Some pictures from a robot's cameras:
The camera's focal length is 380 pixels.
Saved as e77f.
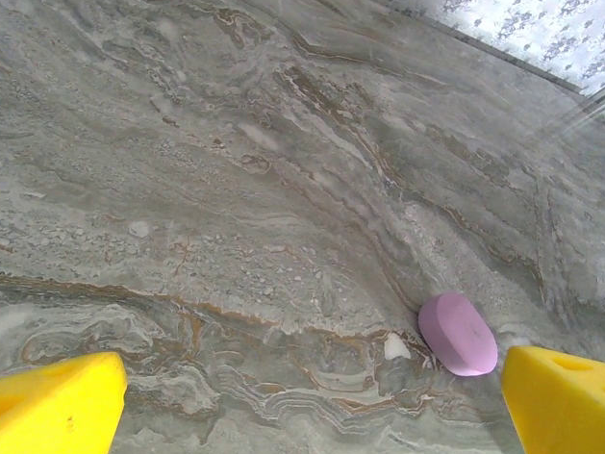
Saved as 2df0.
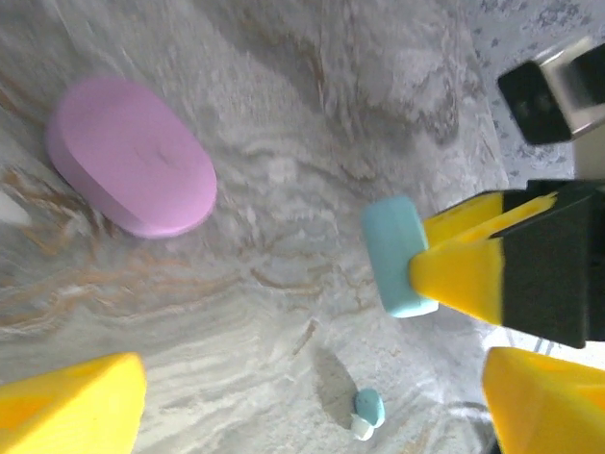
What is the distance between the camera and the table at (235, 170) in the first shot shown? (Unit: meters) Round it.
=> 0.26 metres.
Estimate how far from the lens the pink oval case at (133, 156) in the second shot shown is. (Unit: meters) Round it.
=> 0.12 metres.
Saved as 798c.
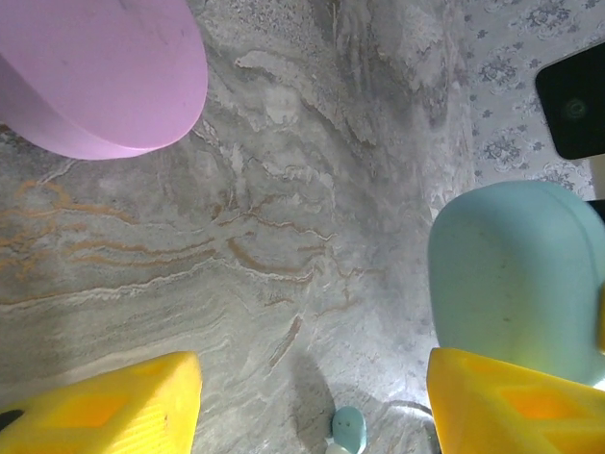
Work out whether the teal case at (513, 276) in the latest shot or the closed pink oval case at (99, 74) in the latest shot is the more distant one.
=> The teal case.
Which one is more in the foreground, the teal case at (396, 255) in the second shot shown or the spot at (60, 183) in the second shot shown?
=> The spot at (60, 183) in the second shot shown.
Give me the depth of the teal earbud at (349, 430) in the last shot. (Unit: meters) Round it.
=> 0.17 metres.
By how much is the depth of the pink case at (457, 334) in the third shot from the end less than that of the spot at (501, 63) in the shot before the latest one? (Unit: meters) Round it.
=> 0.33 metres.
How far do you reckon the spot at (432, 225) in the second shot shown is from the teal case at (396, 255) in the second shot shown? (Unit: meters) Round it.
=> 0.05 metres.
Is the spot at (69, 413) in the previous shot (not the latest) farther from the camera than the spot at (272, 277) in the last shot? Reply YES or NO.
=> NO.
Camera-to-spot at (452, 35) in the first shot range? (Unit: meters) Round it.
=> 0.56 metres.
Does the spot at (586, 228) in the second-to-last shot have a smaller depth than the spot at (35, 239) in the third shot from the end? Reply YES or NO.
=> YES.
